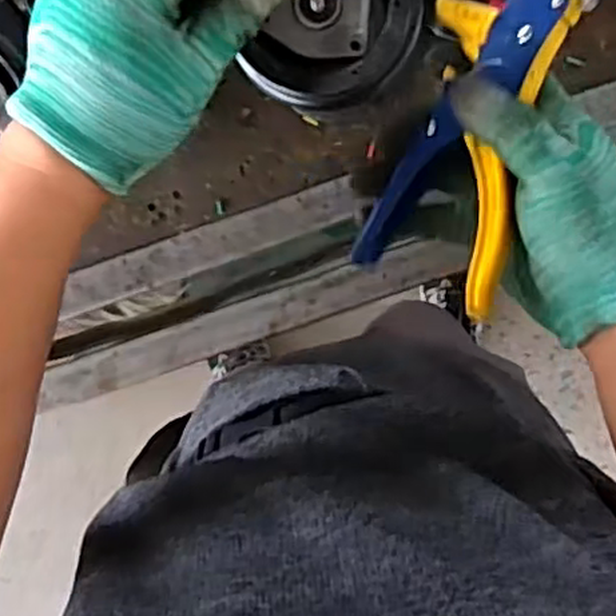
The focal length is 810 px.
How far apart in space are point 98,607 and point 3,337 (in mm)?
116

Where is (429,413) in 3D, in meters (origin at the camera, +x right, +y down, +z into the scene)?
(0.067, 0.057, 0.444)

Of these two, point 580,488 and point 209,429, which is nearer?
point 580,488

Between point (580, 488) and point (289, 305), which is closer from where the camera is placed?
point (580, 488)

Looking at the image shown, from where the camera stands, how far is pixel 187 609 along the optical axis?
31.5 cm

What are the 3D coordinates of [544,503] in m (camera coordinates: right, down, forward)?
(0.113, 0.092, 0.384)

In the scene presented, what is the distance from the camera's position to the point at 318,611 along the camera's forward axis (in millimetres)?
302

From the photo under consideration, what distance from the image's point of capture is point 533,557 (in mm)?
312

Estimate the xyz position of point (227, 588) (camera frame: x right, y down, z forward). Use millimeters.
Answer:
(-31, 109, 324)

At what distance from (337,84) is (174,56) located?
0.168 m

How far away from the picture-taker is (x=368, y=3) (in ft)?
1.554

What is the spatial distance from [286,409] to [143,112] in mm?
215

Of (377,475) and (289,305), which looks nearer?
(377,475)

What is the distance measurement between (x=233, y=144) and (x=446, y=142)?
31.0 cm

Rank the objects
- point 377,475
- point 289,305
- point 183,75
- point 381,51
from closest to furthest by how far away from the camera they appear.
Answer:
point 183,75, point 377,475, point 381,51, point 289,305

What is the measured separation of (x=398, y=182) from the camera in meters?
0.403

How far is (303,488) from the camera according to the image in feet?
1.218

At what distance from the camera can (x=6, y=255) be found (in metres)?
0.335

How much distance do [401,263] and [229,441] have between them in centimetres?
24.8

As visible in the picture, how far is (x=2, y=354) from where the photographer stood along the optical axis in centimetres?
35.2

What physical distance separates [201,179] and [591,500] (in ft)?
1.351

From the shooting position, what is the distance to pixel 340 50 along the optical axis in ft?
1.569

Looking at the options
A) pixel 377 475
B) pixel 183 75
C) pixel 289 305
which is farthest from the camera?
pixel 289 305
